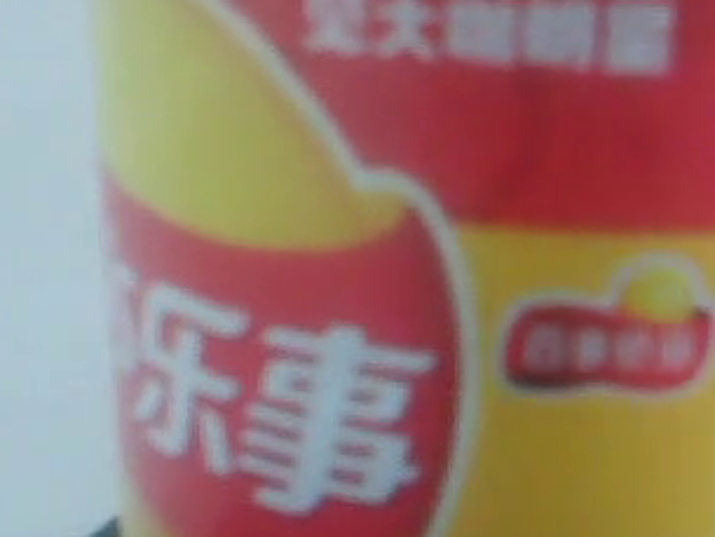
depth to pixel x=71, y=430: 30.6 cm
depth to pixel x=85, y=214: 26.9 cm
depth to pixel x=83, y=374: 29.5 cm
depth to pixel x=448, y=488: 6.8 cm
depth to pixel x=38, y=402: 29.9 cm
